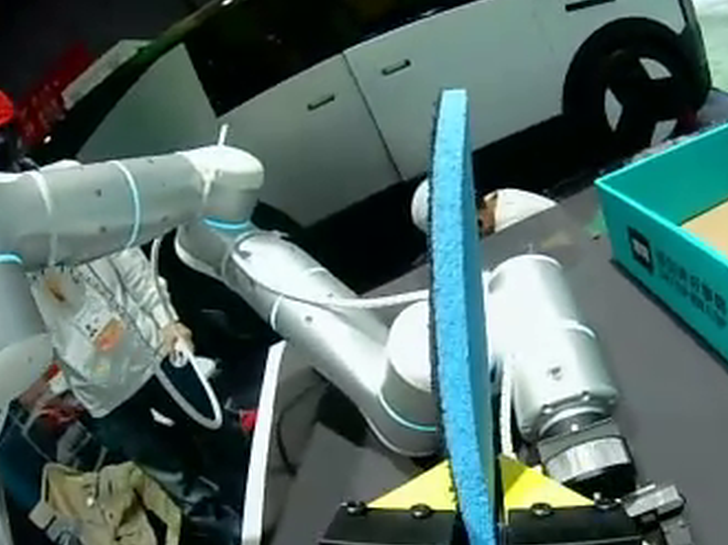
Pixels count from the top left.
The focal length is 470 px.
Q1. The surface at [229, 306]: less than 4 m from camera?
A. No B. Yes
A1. B.

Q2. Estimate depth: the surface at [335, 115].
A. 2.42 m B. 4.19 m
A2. A.

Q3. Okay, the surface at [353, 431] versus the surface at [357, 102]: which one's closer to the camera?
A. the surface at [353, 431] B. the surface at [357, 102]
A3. A.

